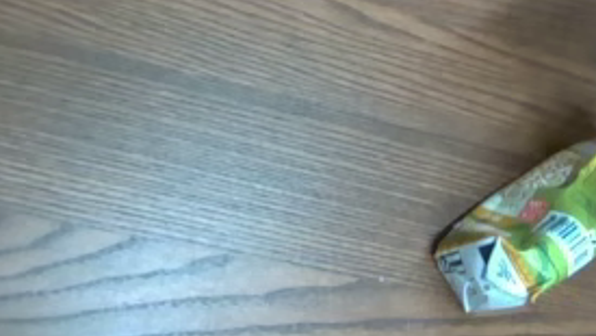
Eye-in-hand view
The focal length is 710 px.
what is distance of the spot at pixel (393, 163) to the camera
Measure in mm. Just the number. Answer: 396
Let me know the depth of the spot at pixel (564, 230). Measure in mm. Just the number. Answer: 356
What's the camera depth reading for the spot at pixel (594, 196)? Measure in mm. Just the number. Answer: 371
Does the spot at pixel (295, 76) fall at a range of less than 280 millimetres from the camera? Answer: No.
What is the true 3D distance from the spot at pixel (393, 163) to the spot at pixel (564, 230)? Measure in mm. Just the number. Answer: 93
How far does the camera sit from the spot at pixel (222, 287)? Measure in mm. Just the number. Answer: 345
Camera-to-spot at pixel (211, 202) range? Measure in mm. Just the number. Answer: 353
